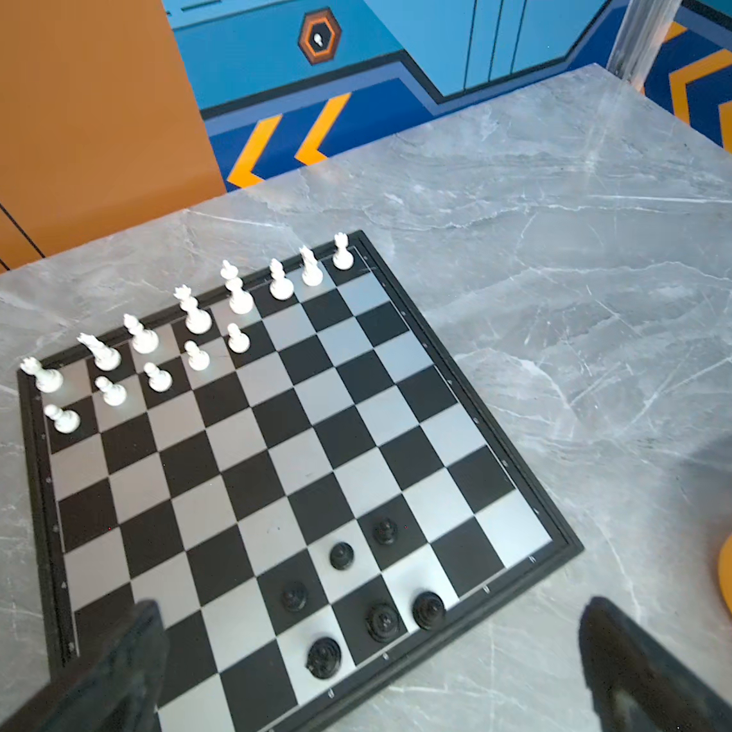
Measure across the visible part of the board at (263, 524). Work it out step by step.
True size ≈ 28.4 cm
Opposite edges: (147, 354), (376, 691)
Apparent size = sqrt((376 - 147)^2 + (691 - 354)^2) = 407 px
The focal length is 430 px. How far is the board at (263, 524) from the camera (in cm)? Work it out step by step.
Depth = focal length * true size / apparent size = 430 * 28.4 / 407 = 30.0 cm
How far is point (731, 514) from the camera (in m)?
0.31
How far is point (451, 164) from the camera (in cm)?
50.3
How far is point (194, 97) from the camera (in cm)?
41.9
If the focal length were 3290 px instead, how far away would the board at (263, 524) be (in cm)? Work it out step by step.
Depth = focal length * true size / apparent size = 3290 * 28.4 / 407 = 229.6 cm
